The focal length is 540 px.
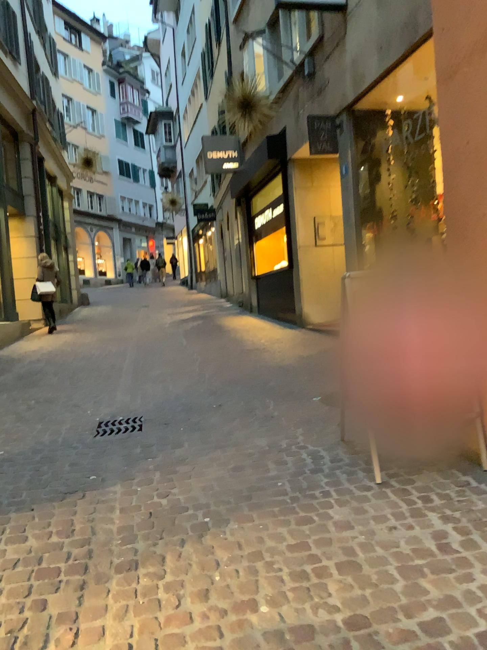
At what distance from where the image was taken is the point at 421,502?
8.57 feet

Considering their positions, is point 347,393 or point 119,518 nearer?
point 119,518

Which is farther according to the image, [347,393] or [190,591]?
[347,393]

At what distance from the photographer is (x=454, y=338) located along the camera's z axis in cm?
307

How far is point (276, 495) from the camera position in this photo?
9.25ft

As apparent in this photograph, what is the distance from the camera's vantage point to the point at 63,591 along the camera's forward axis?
2.11 metres

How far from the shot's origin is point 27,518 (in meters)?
2.73

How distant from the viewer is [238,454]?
3.44m

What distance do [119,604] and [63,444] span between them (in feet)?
6.49

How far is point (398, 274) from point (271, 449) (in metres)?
1.37

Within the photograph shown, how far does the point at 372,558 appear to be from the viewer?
7.16ft

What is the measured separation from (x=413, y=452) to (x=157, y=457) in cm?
160

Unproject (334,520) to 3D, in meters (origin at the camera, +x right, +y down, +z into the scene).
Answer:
(0.43, 0.94, 2.51)

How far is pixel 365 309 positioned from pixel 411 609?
5.27 feet

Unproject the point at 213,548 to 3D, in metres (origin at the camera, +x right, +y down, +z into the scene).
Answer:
(-0.13, 1.01, 2.35)

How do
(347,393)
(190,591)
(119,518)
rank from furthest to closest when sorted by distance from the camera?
(347,393) → (119,518) → (190,591)

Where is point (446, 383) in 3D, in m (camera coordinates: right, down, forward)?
(1.16, 0.37, 3.05)

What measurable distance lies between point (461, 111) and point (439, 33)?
1.55 feet

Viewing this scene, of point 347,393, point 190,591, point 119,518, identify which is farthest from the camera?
point 347,393

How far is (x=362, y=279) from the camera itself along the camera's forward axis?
3.05m

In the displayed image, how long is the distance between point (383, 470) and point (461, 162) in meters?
1.77

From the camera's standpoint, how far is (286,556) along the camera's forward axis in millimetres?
2248
